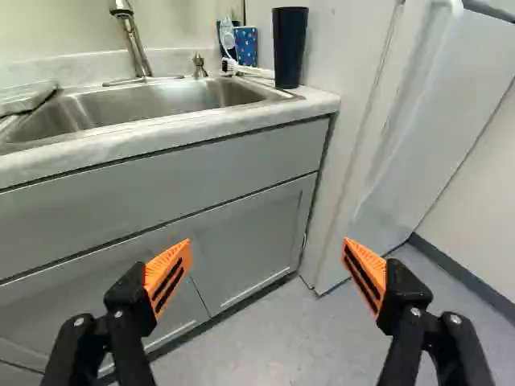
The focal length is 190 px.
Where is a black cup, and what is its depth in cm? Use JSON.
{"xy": [288, 19], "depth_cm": 43.2}
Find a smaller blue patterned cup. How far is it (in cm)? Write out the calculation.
Pixel: (245, 35)
Edge pixels: (236, 46), (257, 46)
Apparent size = 257 - 236 = 21 px
Real size ≈ 7.5 cm
Distance = focal length * real size / apparent size = 190 * 7.5 / 21 = 67.9 cm
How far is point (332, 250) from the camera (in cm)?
68.7
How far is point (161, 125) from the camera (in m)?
0.325
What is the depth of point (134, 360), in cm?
8.3
